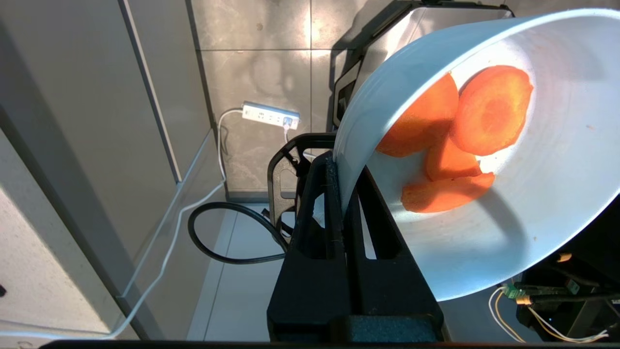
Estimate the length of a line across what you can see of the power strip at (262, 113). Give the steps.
Physical size ≈ 20.9 cm
Edge pixels: (242, 109), (299, 121)
Apparent size = √((299 − 242)² + (121 − 109)²) = 58 px
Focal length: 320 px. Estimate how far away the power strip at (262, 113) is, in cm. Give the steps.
Depth = focal length × physical size ÷ apparent size = 320 × 20.9 ÷ 58 = 115.3 cm
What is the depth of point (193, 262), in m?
0.91
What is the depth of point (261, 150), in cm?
127.7
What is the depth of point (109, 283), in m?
0.52
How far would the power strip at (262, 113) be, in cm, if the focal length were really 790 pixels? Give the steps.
Depth = focal length × physical size ÷ apparent size = 790 × 20.9 ÷ 58 = 284.7 cm
